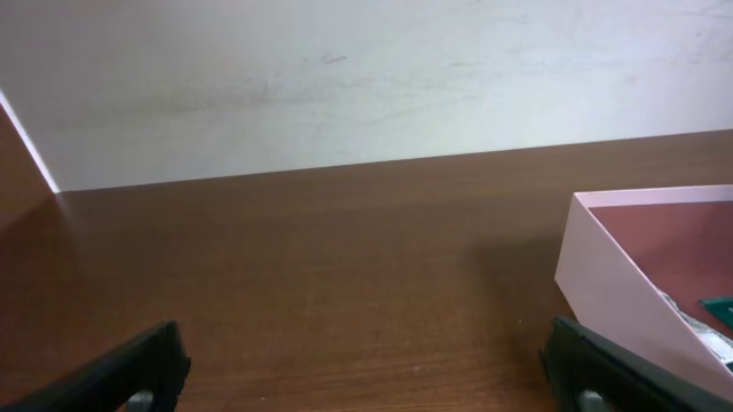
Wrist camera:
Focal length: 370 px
the white wall located at (345, 80) depth estimate: 22 in
depth of point (273, 381): 11 in
foreground pick, point (458, 283) vs point (164, 55): Point (458, 283)
Euclidean point (399, 326)–the white wall located at (345, 80): 15 in
distance from camera to point (290, 329): 13 in
point (455, 325) observed depth: 12 in
